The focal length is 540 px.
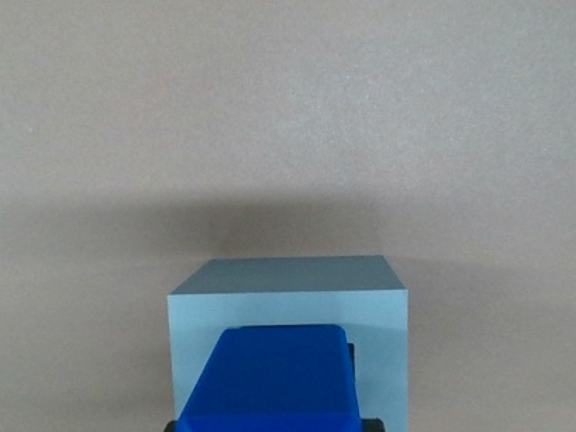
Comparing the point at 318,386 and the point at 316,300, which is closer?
the point at 318,386

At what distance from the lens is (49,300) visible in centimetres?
28.9

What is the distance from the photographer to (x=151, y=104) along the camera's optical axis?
10.87 inches

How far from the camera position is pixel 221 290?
0.209 metres

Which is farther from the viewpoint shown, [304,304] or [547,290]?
[547,290]

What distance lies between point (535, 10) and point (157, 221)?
21.4cm

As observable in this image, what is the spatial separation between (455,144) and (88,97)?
18.4 cm

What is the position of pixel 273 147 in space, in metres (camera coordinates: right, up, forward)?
(-0.007, 0.034, 0.274)

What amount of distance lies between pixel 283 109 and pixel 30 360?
190 millimetres

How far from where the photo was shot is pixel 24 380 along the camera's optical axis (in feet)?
0.964

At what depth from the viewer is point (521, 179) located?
26.8 centimetres

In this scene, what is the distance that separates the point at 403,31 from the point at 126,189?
15.8 cm

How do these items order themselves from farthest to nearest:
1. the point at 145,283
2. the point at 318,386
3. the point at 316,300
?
the point at 145,283
the point at 316,300
the point at 318,386

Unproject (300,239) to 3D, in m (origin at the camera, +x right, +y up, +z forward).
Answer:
(0.007, -0.012, 0.278)

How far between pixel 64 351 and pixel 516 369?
241 millimetres

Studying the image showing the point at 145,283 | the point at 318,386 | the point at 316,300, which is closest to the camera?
the point at 318,386

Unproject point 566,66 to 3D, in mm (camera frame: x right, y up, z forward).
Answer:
(136, 73, 262)

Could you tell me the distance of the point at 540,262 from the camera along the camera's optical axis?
27.2cm

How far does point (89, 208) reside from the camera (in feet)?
0.929

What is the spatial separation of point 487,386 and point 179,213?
0.610ft

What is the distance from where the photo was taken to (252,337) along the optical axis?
0.190m

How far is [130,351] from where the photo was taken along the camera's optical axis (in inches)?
11.38

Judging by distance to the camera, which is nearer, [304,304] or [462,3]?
[304,304]
